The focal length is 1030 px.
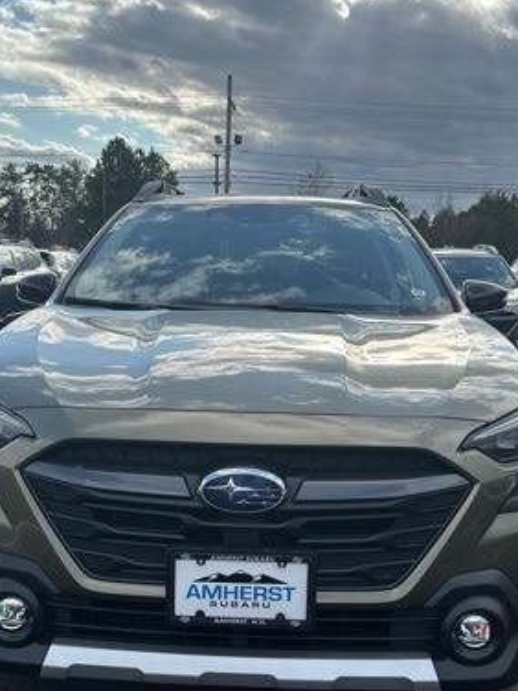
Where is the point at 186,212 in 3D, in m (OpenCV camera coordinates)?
(-0.35, -0.63, 4.95)

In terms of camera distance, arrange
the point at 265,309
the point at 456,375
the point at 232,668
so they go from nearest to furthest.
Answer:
the point at 232,668
the point at 456,375
the point at 265,309

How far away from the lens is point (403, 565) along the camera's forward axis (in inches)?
110

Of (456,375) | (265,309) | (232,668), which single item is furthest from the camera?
(265,309)

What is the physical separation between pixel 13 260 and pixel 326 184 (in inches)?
2110

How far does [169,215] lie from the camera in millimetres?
4944

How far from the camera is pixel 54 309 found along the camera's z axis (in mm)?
4153

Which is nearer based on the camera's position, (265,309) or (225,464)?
(225,464)

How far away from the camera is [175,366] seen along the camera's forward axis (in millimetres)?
3159

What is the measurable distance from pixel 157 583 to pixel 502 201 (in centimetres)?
8019

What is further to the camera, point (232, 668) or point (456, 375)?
point (456, 375)

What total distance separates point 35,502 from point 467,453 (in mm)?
1204

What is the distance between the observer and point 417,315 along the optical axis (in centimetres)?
416

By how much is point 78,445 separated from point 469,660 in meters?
1.23

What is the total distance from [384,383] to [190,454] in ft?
2.16

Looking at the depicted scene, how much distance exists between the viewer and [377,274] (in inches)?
176

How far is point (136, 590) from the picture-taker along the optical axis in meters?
2.76

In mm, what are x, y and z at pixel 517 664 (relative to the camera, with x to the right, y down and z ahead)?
(718, 884, 2817)

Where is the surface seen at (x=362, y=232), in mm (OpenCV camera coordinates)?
(474, -513, 4794)

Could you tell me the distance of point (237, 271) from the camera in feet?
14.4

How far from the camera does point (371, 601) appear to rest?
2.74 metres

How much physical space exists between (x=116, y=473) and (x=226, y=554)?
1.23 ft

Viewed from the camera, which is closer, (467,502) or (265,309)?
(467,502)
